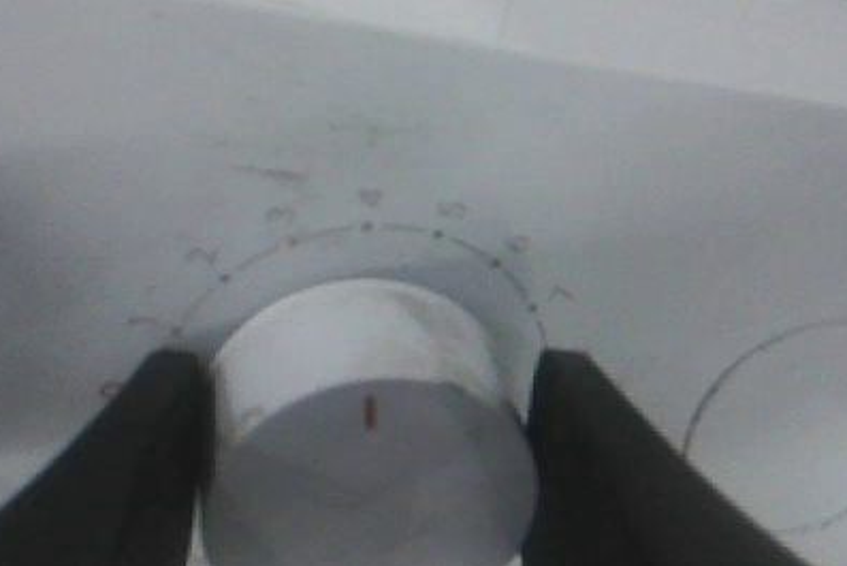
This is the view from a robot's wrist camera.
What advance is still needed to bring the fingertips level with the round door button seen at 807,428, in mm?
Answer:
11 mm
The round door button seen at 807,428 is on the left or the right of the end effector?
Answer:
right
